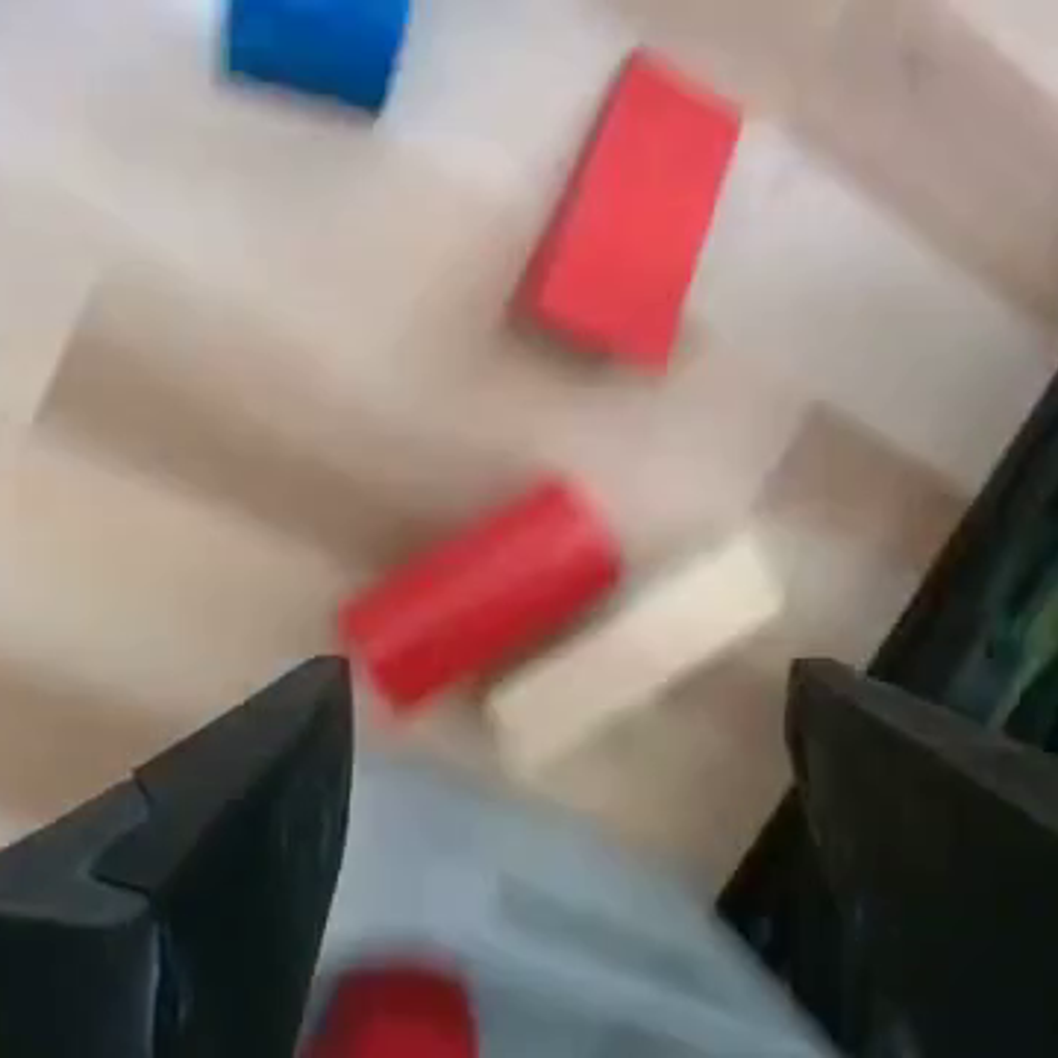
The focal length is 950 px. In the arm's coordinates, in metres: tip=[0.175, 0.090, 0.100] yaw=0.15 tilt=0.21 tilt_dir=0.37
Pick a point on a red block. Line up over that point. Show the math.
Red block: at (480, 592)
Going straight down, the gripper lands at: (440, 456)
Error right in the picture: about 0.005 m
Error up in the picture: about -0.026 m
Picture right, in the arm's axes = (cos(yaw), sin(yaw)) = (cos(0.15), sin(0.15)) = (0.989, 0.149)
Picture up, in the arm's axes = (-sin(yaw), cos(yaw)) = (-0.149, 0.989)
Move = error right * picture right + error up * picture up = 0.005 * (0.989, 0.149) + (-0.026) * (-0.149, 0.989) = (0.009, -0.025) m
Goal = tip + move = (0.175, 0.090) + (0.009, -0.025) = (0.184, 0.065) m
Distance to move = sqrt(0.009^2 + (-0.025)^2) = 0.027 m
Already lined up (within 0.02 m)? 0.027 >= 0.02, so no
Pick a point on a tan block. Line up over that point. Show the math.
Tan block: at (633, 653)
Going straight down, the gripper lands at: (440, 456)
Error right in the picture: about 0.045 m
Error up in the picture: about -0.049 m
Picture right, in the arm's axes = (cos(yaw), sin(yaw)) = (cos(0.15), sin(0.15)) = (0.989, 0.149)
Picture up, in the arm's axes = (-sin(yaw), cos(yaw)) = (-0.149, 0.989)
Move = error right * picture right + error up * picture up = 0.045 * (0.989, 0.149) + (-0.049) * (-0.149, 0.989) = (0.052, -0.042) m
Goal = tip + move = (0.175, 0.090) + (0.052, -0.042) = (0.227, 0.048) m
Distance to move = sqrt(0.052^2 + (-0.042)^2) = 0.067 m
Already lined up (within 0.02 m)? 0.067 >= 0.02, so no
